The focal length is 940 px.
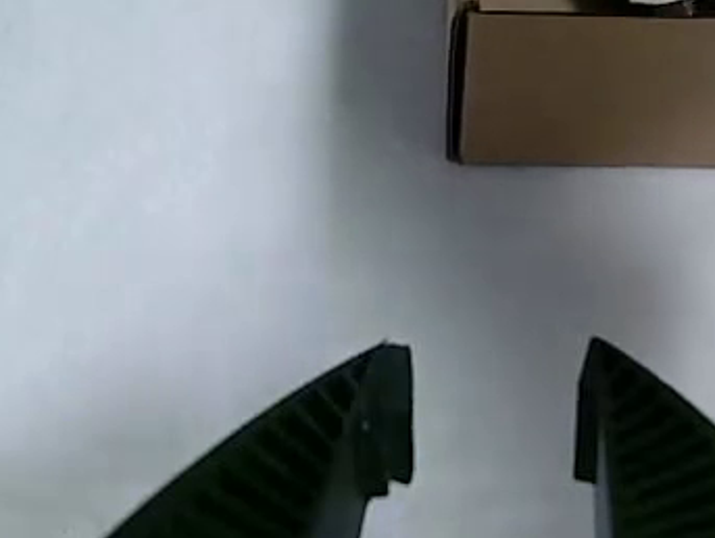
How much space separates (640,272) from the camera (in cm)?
21.2

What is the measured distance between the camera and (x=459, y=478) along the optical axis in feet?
0.619

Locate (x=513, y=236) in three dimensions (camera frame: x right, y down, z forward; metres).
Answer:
(0.037, -0.008, 0.219)

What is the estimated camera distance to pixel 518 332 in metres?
0.206

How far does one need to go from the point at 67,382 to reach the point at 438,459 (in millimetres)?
79

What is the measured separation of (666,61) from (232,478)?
0.441 feet

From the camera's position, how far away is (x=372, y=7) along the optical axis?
264 mm

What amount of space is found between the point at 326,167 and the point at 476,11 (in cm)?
6.4

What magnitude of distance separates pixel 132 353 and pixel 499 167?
9.6 centimetres

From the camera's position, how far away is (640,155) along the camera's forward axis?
0.223 metres

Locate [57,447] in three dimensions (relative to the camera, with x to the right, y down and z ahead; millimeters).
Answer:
(-59, 35, 197)

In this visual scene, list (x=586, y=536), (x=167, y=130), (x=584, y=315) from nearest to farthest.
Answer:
1. (x=586, y=536)
2. (x=584, y=315)
3. (x=167, y=130)

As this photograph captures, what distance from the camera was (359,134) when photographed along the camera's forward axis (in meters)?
0.238

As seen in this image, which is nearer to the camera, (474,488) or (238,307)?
(474,488)

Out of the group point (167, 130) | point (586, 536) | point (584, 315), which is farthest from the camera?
point (167, 130)

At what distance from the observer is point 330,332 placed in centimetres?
20.8

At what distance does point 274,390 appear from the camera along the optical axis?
20.1 centimetres

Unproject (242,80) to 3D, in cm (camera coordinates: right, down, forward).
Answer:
(-3.0, -5.0, 25.0)

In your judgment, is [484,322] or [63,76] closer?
[484,322]

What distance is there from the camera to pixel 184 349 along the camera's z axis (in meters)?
0.208

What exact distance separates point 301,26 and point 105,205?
7.5cm

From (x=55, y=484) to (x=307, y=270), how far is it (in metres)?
0.067

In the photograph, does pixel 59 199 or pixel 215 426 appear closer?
pixel 215 426
